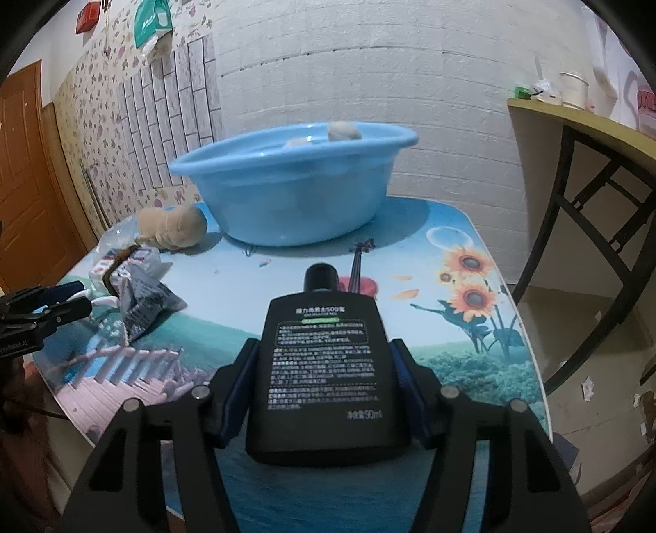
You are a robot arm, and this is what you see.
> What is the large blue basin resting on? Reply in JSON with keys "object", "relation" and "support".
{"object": "blue basin", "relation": "on", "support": "table with sunflower-patterned cover"}
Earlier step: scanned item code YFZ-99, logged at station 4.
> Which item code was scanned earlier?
YFZ-99
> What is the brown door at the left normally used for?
Entering or leaving a room
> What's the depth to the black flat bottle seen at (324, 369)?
Approximately 3.7 in.
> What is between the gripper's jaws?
A black bottle with a white-printed label
